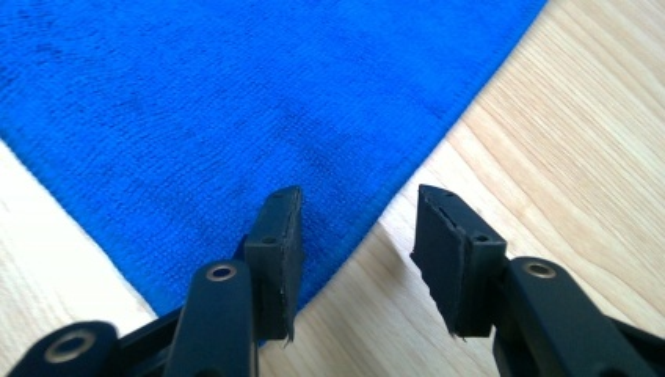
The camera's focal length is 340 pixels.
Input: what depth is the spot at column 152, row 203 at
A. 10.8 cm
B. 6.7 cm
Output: A. 10.8 cm
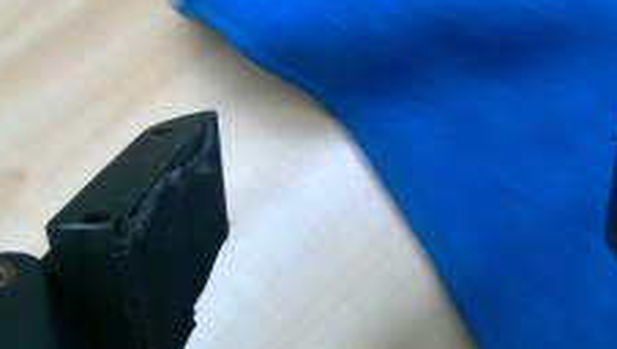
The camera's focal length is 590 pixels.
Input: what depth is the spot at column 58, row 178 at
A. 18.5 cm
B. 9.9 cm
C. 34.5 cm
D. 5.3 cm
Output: A. 18.5 cm
